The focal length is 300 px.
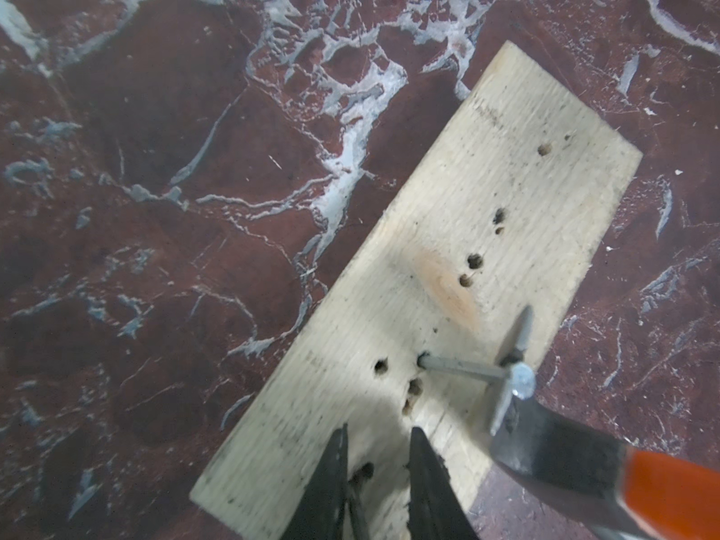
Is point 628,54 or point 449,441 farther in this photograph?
point 628,54

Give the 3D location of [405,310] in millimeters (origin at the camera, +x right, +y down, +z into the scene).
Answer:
(16, 14, 108)

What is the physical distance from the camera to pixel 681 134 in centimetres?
18.3

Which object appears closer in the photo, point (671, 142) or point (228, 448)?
point (228, 448)

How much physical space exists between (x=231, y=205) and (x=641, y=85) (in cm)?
26.0

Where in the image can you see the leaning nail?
(461,370)

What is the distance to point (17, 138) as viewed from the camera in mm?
141

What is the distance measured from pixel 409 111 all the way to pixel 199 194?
11.4cm

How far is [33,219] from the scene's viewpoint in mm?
137

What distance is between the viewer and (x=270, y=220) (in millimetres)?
147

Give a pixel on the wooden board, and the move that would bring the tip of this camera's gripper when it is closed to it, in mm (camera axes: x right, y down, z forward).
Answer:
(484, 224), offset (43, -67, 21)

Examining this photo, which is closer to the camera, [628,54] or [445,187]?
[445,187]

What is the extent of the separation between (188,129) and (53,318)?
0.310ft

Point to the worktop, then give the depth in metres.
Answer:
[133, 234], 0.140 metres

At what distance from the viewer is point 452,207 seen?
116 mm

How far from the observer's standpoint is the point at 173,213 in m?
0.14

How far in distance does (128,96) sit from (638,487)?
22.0 centimetres

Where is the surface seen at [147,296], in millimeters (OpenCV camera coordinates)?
(-92, 11, 137)

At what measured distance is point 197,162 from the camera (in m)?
0.15

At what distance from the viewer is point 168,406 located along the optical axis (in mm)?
132
